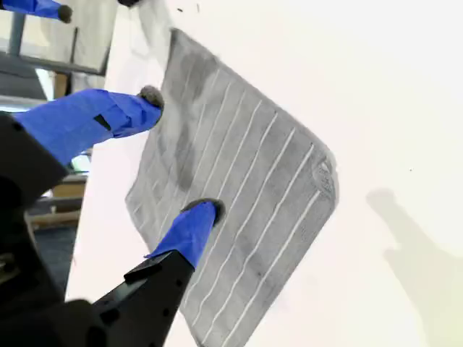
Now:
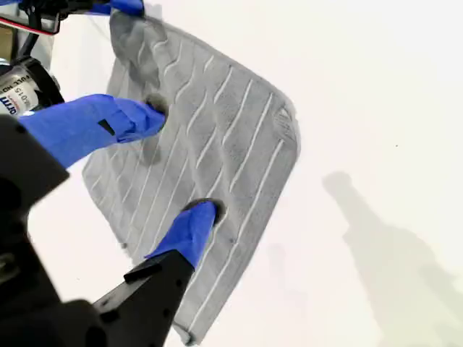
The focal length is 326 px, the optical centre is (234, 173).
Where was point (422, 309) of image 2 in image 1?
[444, 330]
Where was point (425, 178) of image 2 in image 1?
[439, 200]
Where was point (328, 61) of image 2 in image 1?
[343, 95]
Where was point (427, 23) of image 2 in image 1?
[432, 58]
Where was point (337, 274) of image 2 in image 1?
[360, 296]
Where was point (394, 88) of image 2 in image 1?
[405, 117]
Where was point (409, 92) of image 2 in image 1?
[419, 121]
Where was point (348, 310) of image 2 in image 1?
[372, 332]
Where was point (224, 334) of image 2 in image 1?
out of view
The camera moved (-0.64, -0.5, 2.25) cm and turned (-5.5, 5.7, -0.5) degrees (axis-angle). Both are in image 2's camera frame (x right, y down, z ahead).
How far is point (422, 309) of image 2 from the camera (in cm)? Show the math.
Same point in image 1: (444, 330)
Lens distortion: small
Without the rotation = (444, 330) rotated by (5.5, -5.7, 0.5) degrees = (393, 287)
Shift in x = 393 - 422 = -29 px
Pixels from centre = 393 - 234 = 159 px
Depth = (focal length × move right - pixels from centre × move ahead) / shift = (326 × (-0.64) - 159 × 2.25) / (-29) = (-208.64 - 357.75) / (-29) = -566.39 / (-29) = 19.5 cm
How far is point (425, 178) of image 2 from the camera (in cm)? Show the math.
Same point in image 1: (439, 200)
Lens distortion: small
Without the rotation = (439, 200) rotated by (5.5, -5.7, 0.5) degrees = (396, 170)
Shift in x = 396 - 425 = -29 px
Pixels from centre = 396 - 234 = 162 px
Depth = (focal length × move right - pixels from centre × move ahead) / shift = (326 × (-0.64) - 162 × 2.25) / (-29) = (-208.64 - 364.5) / (-29) = -573.14 / (-29) = 19.8 cm
